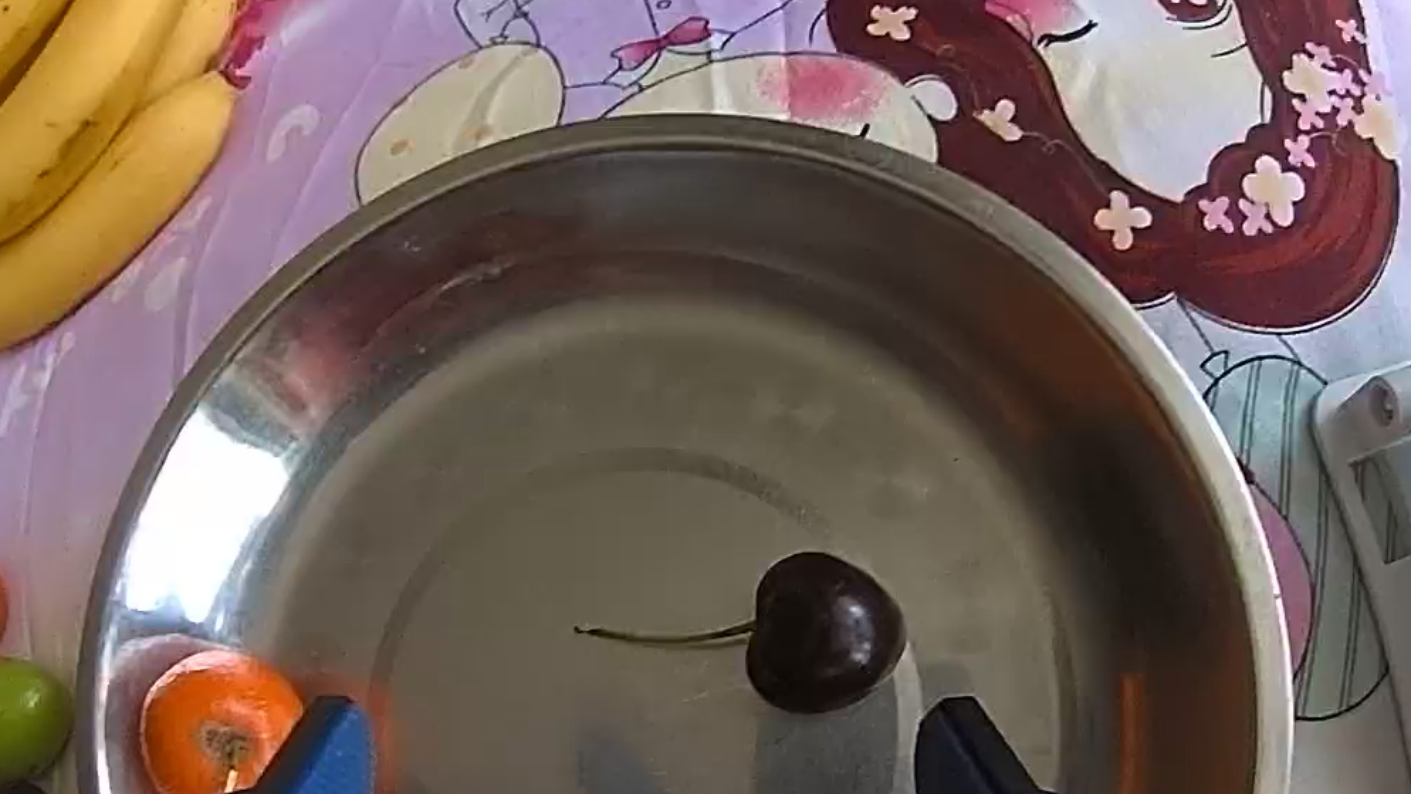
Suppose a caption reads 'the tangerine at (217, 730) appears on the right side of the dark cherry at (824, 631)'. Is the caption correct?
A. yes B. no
B.
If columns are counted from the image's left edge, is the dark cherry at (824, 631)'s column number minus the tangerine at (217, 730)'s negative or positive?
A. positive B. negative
A.
